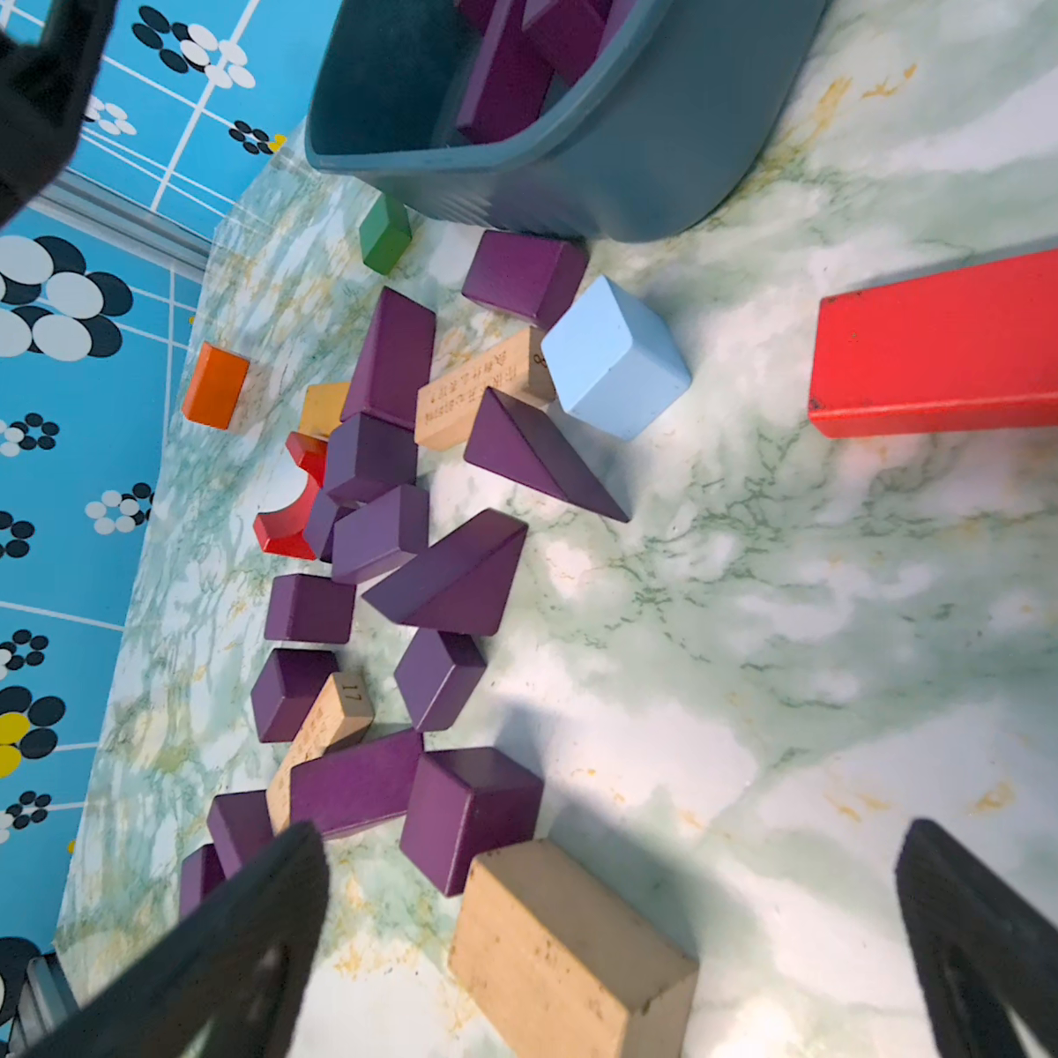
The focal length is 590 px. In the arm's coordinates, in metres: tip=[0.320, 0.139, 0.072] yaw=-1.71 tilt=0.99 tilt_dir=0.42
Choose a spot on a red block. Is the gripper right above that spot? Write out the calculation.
Red block: pixel (988, 346)
Going straight down, the gripper lands at: (767, 815)
Error right in the picture ≈ 0.062 m
Error up in the picture ≈ 0.088 m
Picture right, in the arm's axes = (cos(yaw), sin(yaw)) = (cos(-1.71), sin(-1.71)) = (-0.139, -0.990)
Picture up, in the arm's axes = (-sin(yaw), cos(yaw)) = (0.990, -0.139)
Move = error right · picture right + error up · picture up = 0.062 · (-0.139, -0.990) + 0.088 · (0.990, -0.139) = (0.079, -0.074) m
Goal = tip + move = (0.320, 0.139) + (0.079, -0.074) = (0.399, 0.065) m
Distance to move = √(0.079² + (-0.074)²) = 0.108 m
Lined up (within 0.02 m)? 0.108 ≥ 0.02, so no
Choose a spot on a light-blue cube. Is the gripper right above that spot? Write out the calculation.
Light-blue cube: pixel (618, 368)
Going straight down, the gripper lands at: (767, 815)
Error right in the picture ≈ -0.021 m
Error up in the picture ≈ 0.108 m
Picture right, in the arm's axes = (cos(yaw), sin(yaw)) = (cos(-1.71), sin(-1.71)) = (-0.139, -0.990)
Picture up, in the arm's axes = (-sin(yaw), cos(yaw)) = (0.990, -0.139)
Move = error right · picture right + error up · picture up = -0.021 · (-0.139, -0.990) + 0.108 · (0.990, -0.139) = (0.110, 0.006) m
Goal = tip + move = (0.320, 0.139) + (0.110, 0.006) = (0.430, 0.145) m
Distance to move = √(0.110² + 0.006²) = 0.110 m
Lined up (within 0.02 m)? 0.110 ≥ 0.02, so no
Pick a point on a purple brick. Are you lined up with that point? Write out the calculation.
Purple brick: pixel (477, 795)
Going straight down, the gripper lands at: (767, 815)
Error right in the picture ≈ -0.076 m
Error up in the picture ≈ 0.000 m
Picture right, in the arm's axes = (cos(yaw), sin(yaw)) = (cos(-1.71), sin(-1.71)) = (-0.139, -0.990)
Picture up, in the arm's axes = (-sin(yaw), cos(yaw)) = (0.990, -0.139)
Move = error right · picture right + error up · picture up = -0.076 · (-0.139, -0.990) + 0.000 · (0.990, -0.139) = (0.011, 0.075) m
Goal = tip + move = (0.320, 0.139) + (0.011, 0.075) = (0.331, 0.214) m
Distance to move = √(0.011² + 0.075²) = 0.076 m
Lined up (within 0.02 m)? 0.076 ≥ 0.02, so no
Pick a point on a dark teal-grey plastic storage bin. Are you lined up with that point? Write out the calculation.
Dark teal-grey plastic storage bin: pixel (642, 145)
Going straight down, the gripper lands at: (767, 815)
Error right in the picture ≈ 0.001 m
Error up in the picture ≈ 0.155 m
Picture right, in the arm's axes = (cos(yaw), sin(yaw)) = (cos(-1.71), sin(-1.71)) = (-0.139, -0.990)
Picture up, in the arm's axes = (-sin(yaw), cos(yaw)) = (0.990, -0.139)
Move = error right · picture right + error up · picture up = 0.001 · (-0.139, -0.990) + 0.155 · (0.990, -0.139) = (0.153, -0.023) m
Goal = tip + move = (0.320, 0.139) + (0.153, -0.023) = (0.473, 0.116) m
Distance to move = √(0.153² + (-0.023)²) = 0.155 m
Lined up (within 0.02 m)? 0.155 ≥ 0.02, so no
